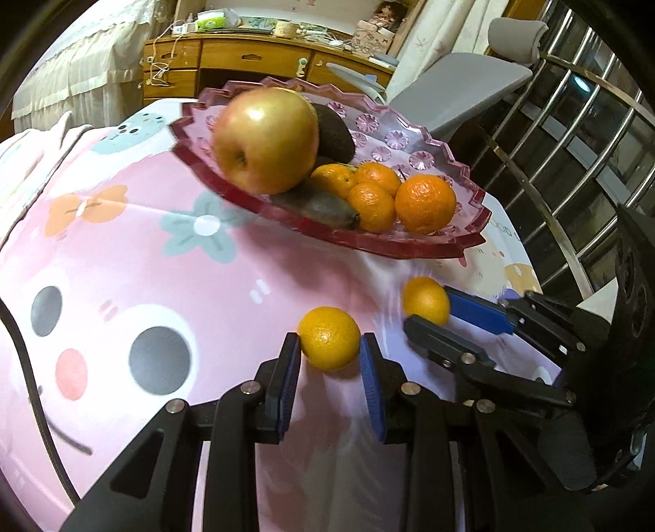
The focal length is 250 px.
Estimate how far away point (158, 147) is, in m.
0.21
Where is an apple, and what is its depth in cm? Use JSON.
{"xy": [267, 131], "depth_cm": 10.6}
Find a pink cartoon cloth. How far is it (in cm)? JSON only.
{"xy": [144, 290], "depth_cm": 13.2}
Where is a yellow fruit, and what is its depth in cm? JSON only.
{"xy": [328, 331], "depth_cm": 11.9}
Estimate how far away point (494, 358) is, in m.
0.19
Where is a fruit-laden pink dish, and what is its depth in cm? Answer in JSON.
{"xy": [383, 135], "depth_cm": 26.9}
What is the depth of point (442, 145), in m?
0.24
